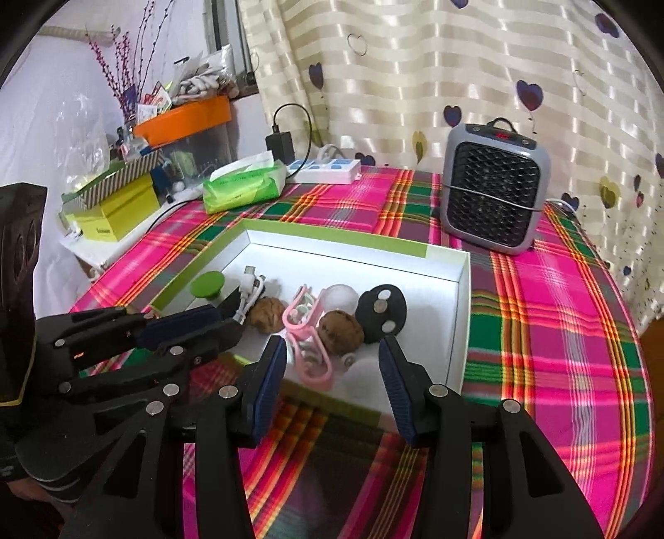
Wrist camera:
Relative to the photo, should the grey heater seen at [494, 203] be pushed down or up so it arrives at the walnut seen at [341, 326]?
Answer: down
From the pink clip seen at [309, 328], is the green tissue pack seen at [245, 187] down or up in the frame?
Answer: up
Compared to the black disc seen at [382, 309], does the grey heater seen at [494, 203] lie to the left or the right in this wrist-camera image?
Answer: right
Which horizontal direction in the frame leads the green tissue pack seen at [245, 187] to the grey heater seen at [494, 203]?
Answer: right
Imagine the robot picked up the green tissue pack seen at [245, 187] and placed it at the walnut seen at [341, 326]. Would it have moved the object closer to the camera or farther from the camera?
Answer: closer
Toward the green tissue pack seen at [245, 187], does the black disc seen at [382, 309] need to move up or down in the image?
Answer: up
